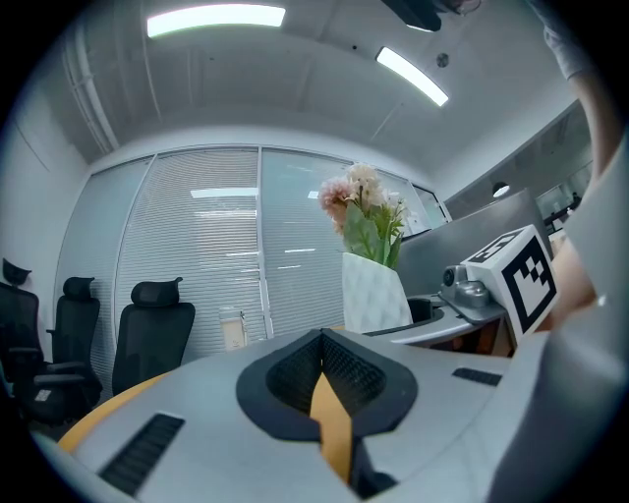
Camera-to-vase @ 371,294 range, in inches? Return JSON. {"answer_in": 4.6}
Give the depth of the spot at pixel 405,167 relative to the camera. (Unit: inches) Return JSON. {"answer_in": 85.1}
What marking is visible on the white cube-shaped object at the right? It bears black-and-white square markers resembling fiducial tags.
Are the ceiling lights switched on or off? Switched on
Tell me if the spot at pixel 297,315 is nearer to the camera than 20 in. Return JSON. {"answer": false}
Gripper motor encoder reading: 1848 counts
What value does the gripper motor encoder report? The gripper motor encoder reports 1848 counts.
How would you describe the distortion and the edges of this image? The image has strong wide-angle fisheye distortion, with dark corners around a rounded view.
